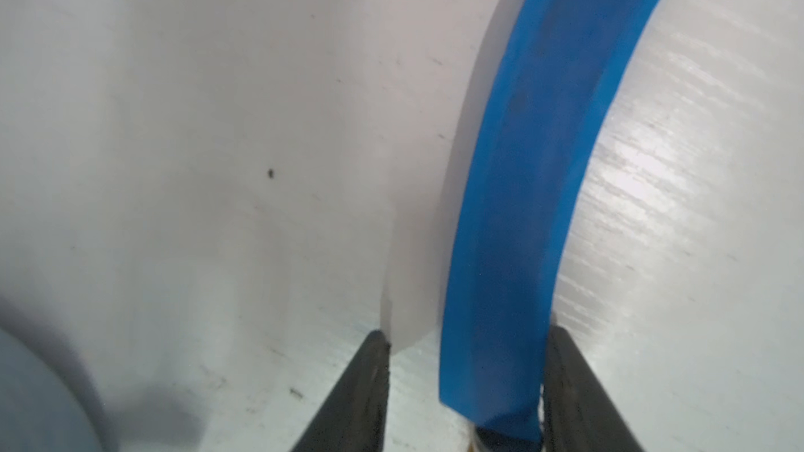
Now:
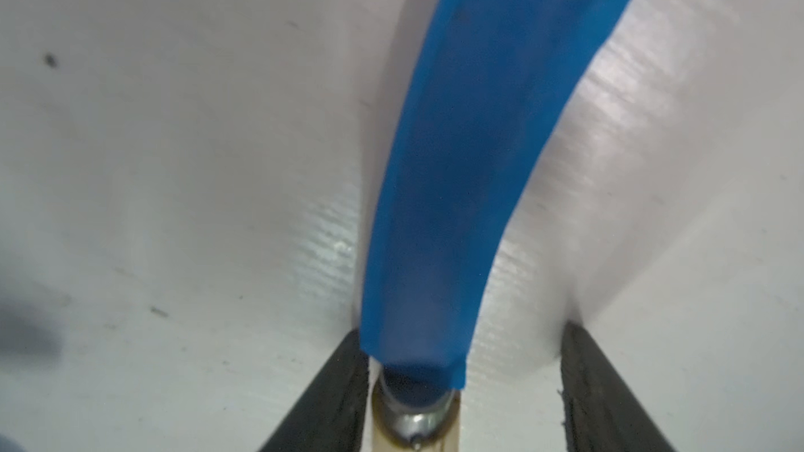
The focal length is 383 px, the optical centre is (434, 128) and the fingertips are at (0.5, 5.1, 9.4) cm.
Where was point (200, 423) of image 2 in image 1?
out of view
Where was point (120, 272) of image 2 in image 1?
[273, 351]
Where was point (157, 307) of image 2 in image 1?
[295, 388]
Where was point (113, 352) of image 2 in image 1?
[247, 442]
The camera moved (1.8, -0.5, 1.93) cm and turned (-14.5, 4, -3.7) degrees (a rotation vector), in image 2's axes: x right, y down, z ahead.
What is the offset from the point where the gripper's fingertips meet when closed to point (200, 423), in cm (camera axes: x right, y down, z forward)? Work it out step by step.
Match in image 1: out of view, so can't triangulate
Depth by eye ≈ 10.7 cm
Right of the camera ≈ -6.6 cm
Down from the camera ≈ 7.7 cm
Offset = (right, down, depth) − fingertips = (-6.6, 7.7, 10.7) − (0.5, 5.1, 9.4) = (-7.1, 2.6, 1.3) cm
Between the fingers? no
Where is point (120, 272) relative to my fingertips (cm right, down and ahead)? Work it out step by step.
Match in image 1: (273, 351)
Lens distortion: small
Without the rotation = (273, 351) rotated by (14.5, -4, 3.7) degrees = (249, 230)
Disparity in x = 249 − 120 = 129 px
Pixels from centre = 249 − 434 = -185 px
Depth = (focal length × move right − pixels from centre × move ahead) / disparity = (383 × 1.8 − (-185) × 1.93) / 129 = (689.4 − (-357.05)) / 129 = 1046.45 / 129 = 8.1 cm
Right of the camera ≈ -6.7 cm
Down from the camera ≈ 2.9 cm
Offset = (right, down, depth) − fingertips = (-6.7, 2.9, 8.1) − (0.5, 5.1, 9.4) = (-7.2, -2.2, -1.3) cm
Between the fingers? no
